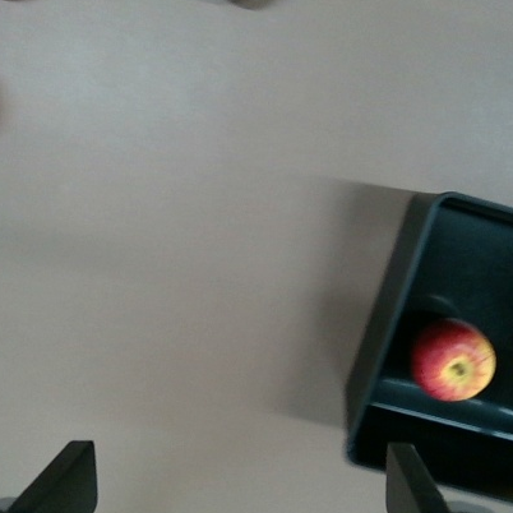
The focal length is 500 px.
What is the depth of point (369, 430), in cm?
47.5
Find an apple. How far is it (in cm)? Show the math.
Location: (451, 356)
Endpoints: (422, 330), (481, 390)
Size in pixels = sqrt((481 - 422)^2 + (390 - 330)^2) = 84 px
Physical size ≈ 7.3 cm
Depth = focal length * physical size / size in pixels = 500 * 7.3 / 84 = 43.5 cm
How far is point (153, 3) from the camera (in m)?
0.425
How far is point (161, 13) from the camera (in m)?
0.427
